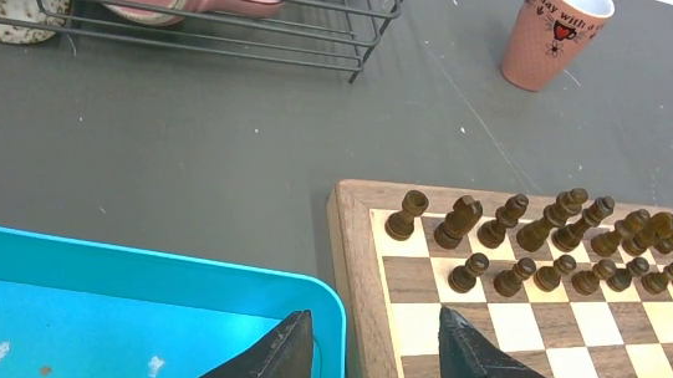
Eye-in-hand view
If a crop mistakenly cut the part of the blue tray near (88, 327) out of the photo, which half was kept, right or left? Format: JSON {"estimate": "right"}
After mirroring the image left-to-right, on which side of the gripper, left or right, would the dark pawn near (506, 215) sit? Format: JSON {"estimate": "left"}
A crop window starts centred on the image; to move it farther from the dark pawn, should it slide left or right? Format: JSON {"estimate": "left"}
